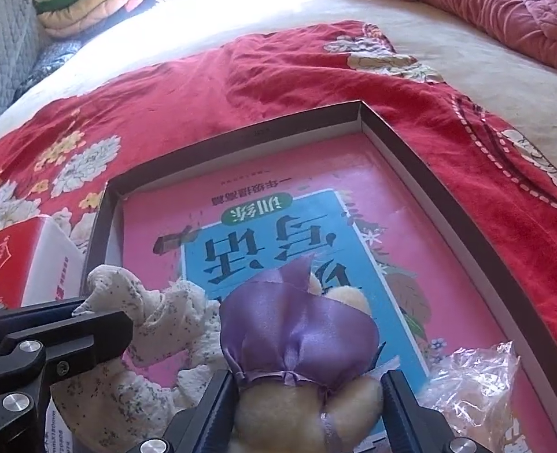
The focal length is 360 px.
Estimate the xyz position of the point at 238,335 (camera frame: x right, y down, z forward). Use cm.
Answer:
(-1.3, 3.4, 10.9)

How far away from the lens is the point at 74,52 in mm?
1265

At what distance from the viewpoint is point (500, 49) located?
1.497 ft

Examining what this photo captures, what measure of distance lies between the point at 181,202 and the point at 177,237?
36 millimetres

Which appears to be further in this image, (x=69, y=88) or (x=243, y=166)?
(x=69, y=88)

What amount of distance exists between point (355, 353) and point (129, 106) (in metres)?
0.515

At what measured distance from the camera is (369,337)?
0.110 m

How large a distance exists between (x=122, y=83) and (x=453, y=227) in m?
0.591

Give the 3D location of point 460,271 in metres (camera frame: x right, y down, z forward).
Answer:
(0.104, 0.023, 0.186)

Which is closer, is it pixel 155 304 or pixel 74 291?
pixel 155 304

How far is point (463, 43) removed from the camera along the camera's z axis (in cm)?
47.7

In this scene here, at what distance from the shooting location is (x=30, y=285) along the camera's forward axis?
149 mm

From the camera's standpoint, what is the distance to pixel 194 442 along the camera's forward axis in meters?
0.072

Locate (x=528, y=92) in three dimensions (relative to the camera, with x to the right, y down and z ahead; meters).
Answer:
(0.291, -0.178, 0.334)

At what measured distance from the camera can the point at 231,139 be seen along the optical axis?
11.35 inches

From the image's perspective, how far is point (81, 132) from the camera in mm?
480

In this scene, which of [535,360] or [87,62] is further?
[87,62]

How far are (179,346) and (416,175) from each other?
0.178 metres

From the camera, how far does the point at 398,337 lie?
16.7 cm

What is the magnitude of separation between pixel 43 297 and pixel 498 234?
0.268m

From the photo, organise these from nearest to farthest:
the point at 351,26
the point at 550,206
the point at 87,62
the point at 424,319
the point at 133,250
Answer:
the point at 424,319 < the point at 550,206 < the point at 133,250 < the point at 351,26 < the point at 87,62

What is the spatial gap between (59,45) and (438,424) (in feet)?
6.209

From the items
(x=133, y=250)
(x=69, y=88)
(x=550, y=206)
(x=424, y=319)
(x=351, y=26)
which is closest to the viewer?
(x=424, y=319)
